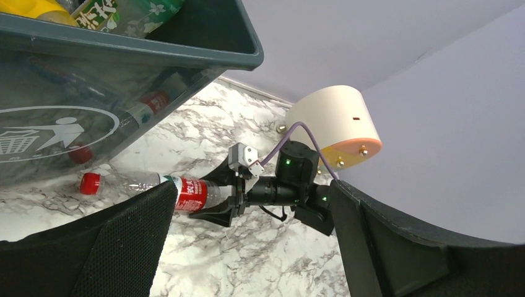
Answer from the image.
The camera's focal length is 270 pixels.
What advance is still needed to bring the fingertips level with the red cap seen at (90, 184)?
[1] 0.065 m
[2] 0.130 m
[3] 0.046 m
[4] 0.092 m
[2] 0.130 m
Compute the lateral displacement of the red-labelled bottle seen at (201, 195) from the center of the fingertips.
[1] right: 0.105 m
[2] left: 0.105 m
[2] left: 0.105 m
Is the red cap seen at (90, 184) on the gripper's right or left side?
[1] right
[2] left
[2] left
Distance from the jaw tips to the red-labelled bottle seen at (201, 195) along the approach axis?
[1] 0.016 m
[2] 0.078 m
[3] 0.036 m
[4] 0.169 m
[4] 0.169 m
